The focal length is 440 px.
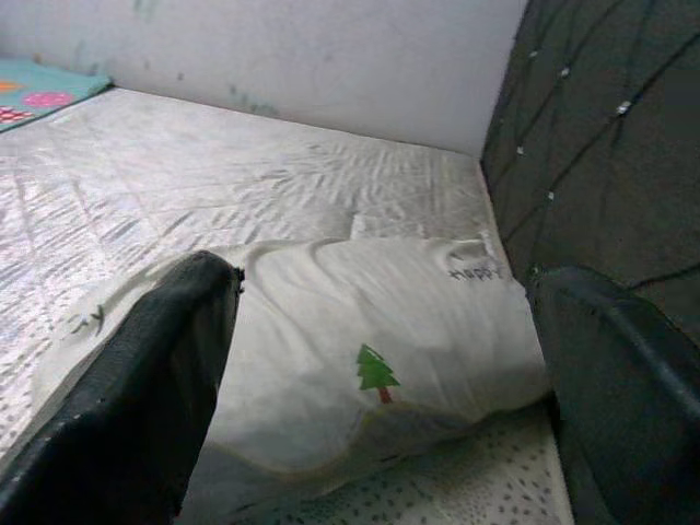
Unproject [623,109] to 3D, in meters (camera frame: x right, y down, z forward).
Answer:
(0.336, -0.180, 0.553)

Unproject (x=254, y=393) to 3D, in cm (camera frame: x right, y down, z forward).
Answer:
(-8.2, 11.6, 37.7)

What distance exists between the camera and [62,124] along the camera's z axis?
116.6 cm

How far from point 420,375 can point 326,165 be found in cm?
83.9

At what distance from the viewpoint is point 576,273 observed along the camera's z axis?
0.090m

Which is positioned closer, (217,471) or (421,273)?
(217,471)

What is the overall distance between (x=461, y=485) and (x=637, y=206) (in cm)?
35.9

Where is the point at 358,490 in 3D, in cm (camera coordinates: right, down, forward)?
(0.7, 24.7, 46.9)

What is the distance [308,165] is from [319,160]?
0.166 ft

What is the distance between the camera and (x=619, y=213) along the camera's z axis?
0.519 metres

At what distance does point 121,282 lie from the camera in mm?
465

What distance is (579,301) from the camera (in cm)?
8.2

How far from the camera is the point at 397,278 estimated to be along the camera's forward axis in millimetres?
517

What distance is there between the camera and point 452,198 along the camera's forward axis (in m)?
1.117

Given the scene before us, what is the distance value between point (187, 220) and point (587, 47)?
751 millimetres

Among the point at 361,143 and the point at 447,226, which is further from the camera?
the point at 361,143

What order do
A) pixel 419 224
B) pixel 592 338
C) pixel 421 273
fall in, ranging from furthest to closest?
pixel 419 224, pixel 421 273, pixel 592 338

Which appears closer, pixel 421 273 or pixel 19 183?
pixel 421 273

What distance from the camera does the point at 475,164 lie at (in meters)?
1.322

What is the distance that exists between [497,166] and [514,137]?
11.8 cm

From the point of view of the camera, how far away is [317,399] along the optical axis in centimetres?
39.2

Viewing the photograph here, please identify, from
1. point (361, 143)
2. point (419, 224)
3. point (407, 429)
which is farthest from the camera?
point (361, 143)

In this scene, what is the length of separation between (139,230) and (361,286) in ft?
1.692
